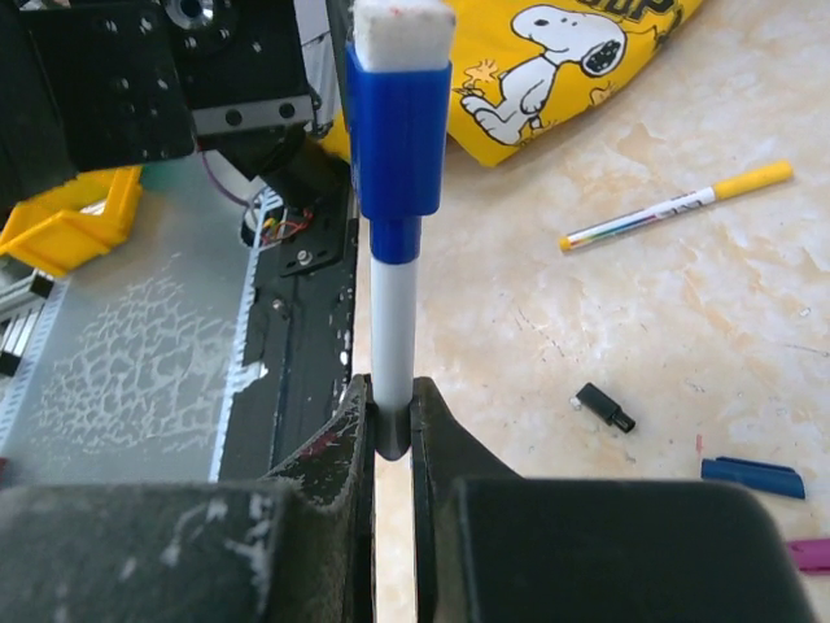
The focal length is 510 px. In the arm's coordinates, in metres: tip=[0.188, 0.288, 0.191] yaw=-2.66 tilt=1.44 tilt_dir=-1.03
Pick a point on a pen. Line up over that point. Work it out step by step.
Pen: at (780, 171)
Going straight down, the gripper lands at: (542, 502)
Offset right in the picture ≈ 0.173 m
Offset up in the picture ≈ 0.170 m
Picture right, in the arm's axes = (cos(yaw), sin(yaw)) = (cos(-2.66), sin(-2.66)) = (-0.886, -0.463)
Picture up, in the arm's axes = (-sin(yaw), cos(yaw)) = (0.463, -0.886)
Move = offset right * picture right + offset up * picture up = 0.173 * (-0.886, -0.463) + 0.170 * (0.463, -0.886) = (-0.075, -0.231) m
New position = tip + move = (0.188, 0.288) + (-0.075, -0.231) = (0.113, 0.057) m
Distance to move = sqrt((-0.075)^2 + (-0.231)^2) = 0.243 m
Lined up before moving (within 0.02 m)? 0.243 >= 0.02, so no
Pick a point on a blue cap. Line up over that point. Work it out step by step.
Blue cap: at (773, 479)
Going straight down, the gripper lands at: (542, 502)
Offset right in the picture ≈ 0.112 m
Offset up in the picture ≈ -0.003 m
Picture right, in the arm's axes = (cos(yaw), sin(yaw)) = (cos(-2.66), sin(-2.66)) = (-0.886, -0.463)
Picture up, in the arm's axes = (-sin(yaw), cos(yaw)) = (0.463, -0.886)
Move = offset right * picture right + offset up * picture up = 0.112 * (-0.886, -0.463) + (-0.003) * (0.463, -0.886) = (-0.101, -0.049) m
New position = tip + move = (0.188, 0.288) + (-0.101, -0.049) = (0.087, 0.239) m
Distance to move = sqrt((-0.101)^2 + (-0.049)^2) = 0.112 m
Lined up before moving (within 0.02 m)? 0.112 >= 0.02, so no
